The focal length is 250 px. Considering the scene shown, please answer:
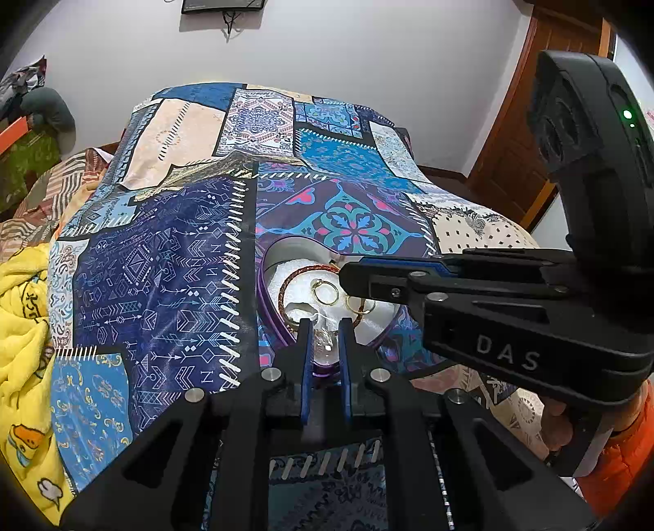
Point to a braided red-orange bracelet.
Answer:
(305,271)

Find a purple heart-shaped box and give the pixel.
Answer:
(268,304)

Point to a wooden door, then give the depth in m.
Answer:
[512,136], 1.391 m

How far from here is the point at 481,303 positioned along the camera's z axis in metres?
0.07

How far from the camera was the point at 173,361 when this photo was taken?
0.13 metres

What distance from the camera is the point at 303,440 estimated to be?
4.49 inches

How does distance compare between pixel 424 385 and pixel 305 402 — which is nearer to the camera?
pixel 305 402

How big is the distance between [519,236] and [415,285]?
1.134 ft

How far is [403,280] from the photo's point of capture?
10.8 centimetres

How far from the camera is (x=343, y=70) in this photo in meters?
1.12

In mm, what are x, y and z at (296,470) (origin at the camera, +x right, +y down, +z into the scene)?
(-17, 112, 100)

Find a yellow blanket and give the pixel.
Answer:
(25,311)

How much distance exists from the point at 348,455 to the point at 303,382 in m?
0.08

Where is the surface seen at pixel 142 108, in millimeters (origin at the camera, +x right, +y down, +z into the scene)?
(-428, -358, 376)

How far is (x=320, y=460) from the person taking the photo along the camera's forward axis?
0.347ft

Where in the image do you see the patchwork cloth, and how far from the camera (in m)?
[172,266], 0.168 m

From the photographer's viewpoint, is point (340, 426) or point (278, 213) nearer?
point (340, 426)

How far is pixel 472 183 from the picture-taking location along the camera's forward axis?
6.263 feet

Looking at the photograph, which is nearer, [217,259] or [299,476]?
[299,476]

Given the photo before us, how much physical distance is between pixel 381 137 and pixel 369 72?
91.5 cm

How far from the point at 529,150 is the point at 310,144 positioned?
1.82 metres

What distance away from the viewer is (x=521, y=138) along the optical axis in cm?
132.2
